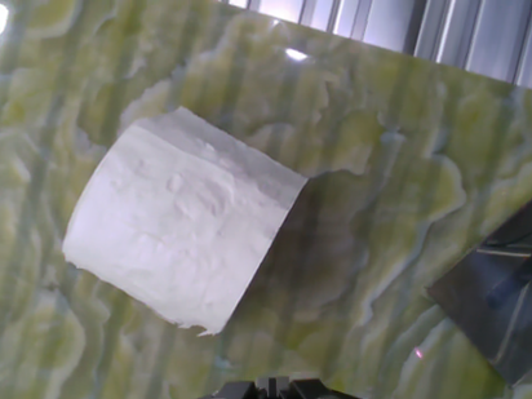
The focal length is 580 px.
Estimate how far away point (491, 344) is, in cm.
43.2
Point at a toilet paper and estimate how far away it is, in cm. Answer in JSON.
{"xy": [186, 200], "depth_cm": 33.3}
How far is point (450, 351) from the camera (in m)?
0.434
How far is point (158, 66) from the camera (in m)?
0.428
